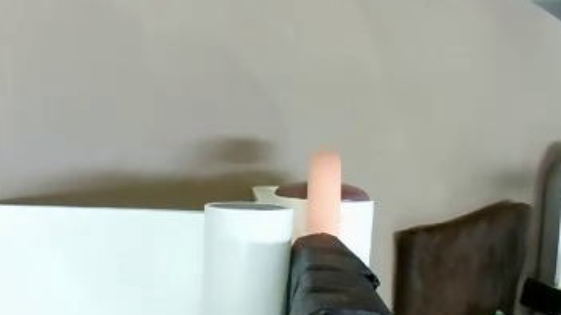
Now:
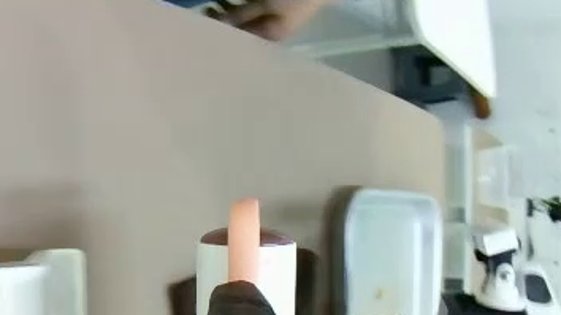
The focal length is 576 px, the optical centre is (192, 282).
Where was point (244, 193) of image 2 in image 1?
[466, 141]
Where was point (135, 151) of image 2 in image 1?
[359, 82]
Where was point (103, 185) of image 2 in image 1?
[325, 118]
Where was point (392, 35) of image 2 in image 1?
out of view
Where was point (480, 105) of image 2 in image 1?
out of view
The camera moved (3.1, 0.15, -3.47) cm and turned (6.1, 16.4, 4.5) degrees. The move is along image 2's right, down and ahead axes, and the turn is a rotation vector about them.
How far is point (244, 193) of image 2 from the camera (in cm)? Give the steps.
Same point in image 1: (466, 141)
Lens distortion: too large to triangulate
Depth ~ 43.7 cm
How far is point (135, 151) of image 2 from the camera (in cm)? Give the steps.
Same point in image 1: (359, 82)
Lens distortion: too large to triangulate
Depth ~ 34.8 cm
